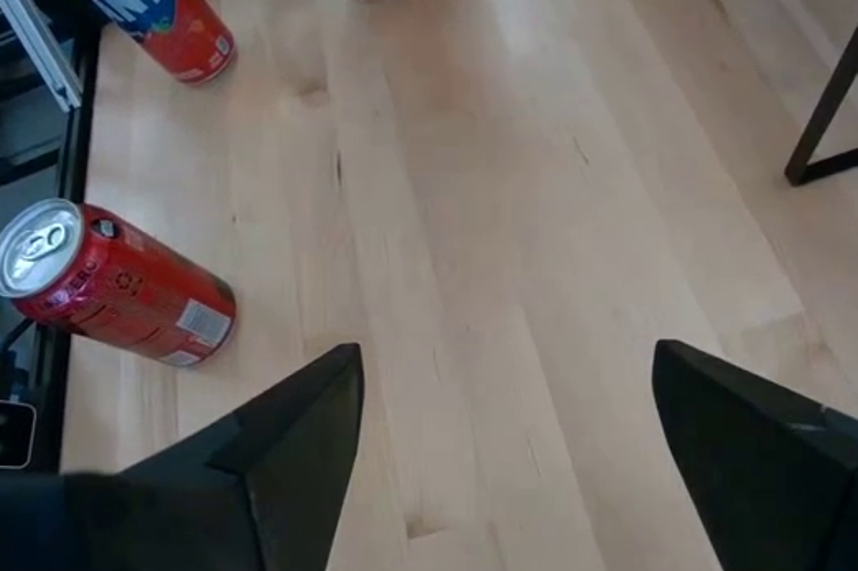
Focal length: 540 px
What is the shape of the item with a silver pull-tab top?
It is shaped like a cylinder.

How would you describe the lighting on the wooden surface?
Soft and somewhat dim

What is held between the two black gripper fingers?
Nothing

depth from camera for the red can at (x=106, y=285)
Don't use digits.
two hundred sixty-six millimetres

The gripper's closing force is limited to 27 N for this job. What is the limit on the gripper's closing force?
The closing force is limited to 27 N.

